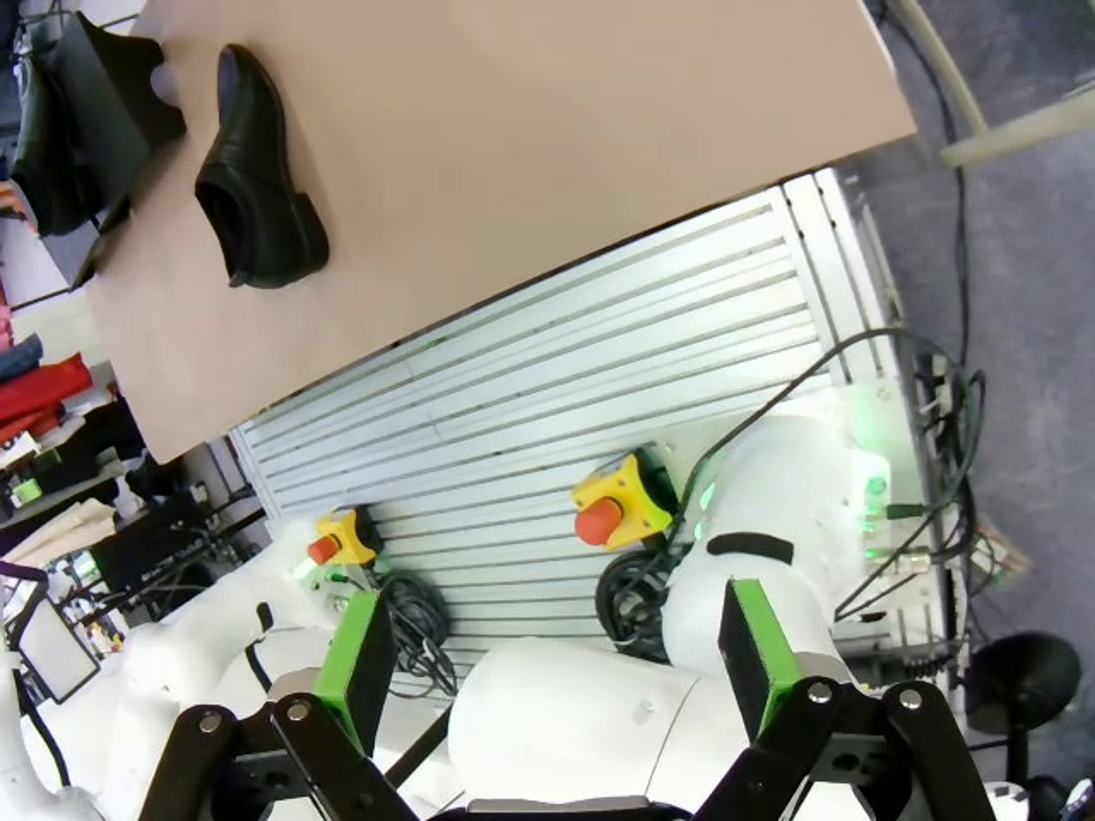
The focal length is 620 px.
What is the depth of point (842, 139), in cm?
32.3
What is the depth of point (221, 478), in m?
2.764
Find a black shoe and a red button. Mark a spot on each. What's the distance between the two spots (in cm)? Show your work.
Black shoe: at (267, 226), depth ≈ 49.3 cm
Red button: at (594, 522), depth ≈ 58.2 cm
Gap across the image ≈ 39.6 cm
Depth gap = 58.2 - 49.3 = 8.9 cm
Total distance = √(gap across the image² + depth gap²) = √(39.6² + 8.9²) = 40.6 cm
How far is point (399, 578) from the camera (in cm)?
92.9
